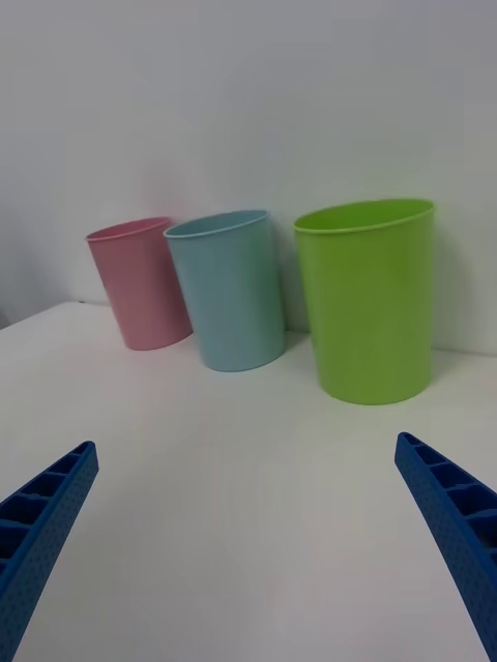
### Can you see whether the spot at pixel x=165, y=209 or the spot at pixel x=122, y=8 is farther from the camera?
spot at pixel x=165, y=209

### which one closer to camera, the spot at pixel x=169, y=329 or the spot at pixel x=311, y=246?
spot at pixel x=311, y=246

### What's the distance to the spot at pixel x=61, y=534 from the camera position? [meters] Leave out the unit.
0.120

